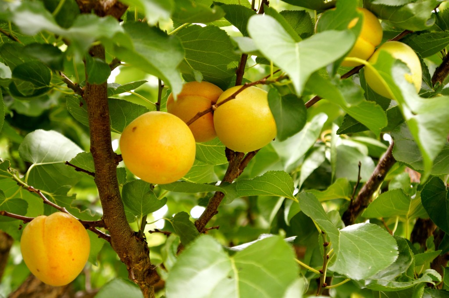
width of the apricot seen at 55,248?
Maybe 4.7 cm.
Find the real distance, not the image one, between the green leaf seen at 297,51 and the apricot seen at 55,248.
Close to 21.0 cm.
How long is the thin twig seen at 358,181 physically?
It comes to about 3.5 cm.
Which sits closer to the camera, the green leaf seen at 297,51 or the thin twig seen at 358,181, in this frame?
The green leaf sits closer.
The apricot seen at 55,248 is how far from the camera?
The camera is 42.1 cm from the apricot seen at 55,248.
